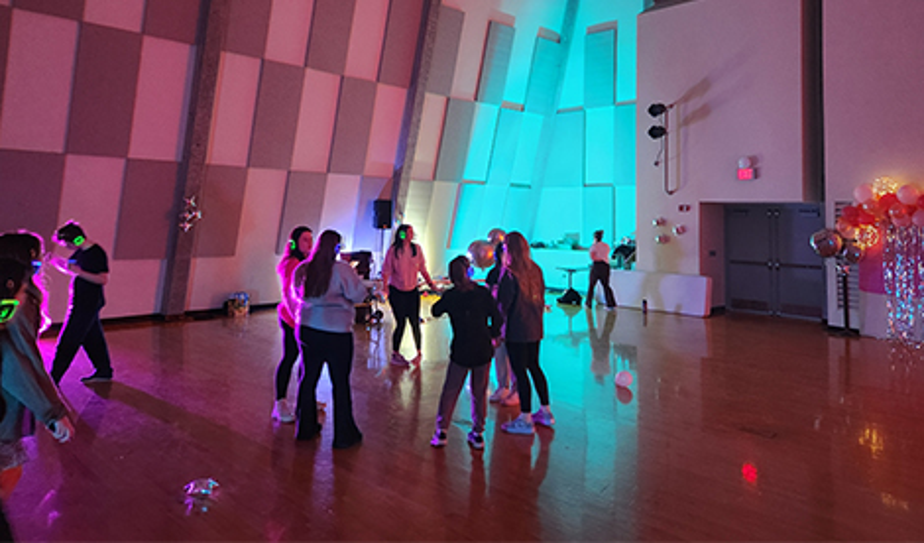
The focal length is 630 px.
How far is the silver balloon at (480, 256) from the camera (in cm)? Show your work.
Edge pixels: (481, 239), (481, 269)
True size ~ 25.9 cm
Size in the image = 269 - 239 = 30 px
Distance from the camera = focal length * true size / size in the image = 630 * 25.9 / 30 = 543.9 cm
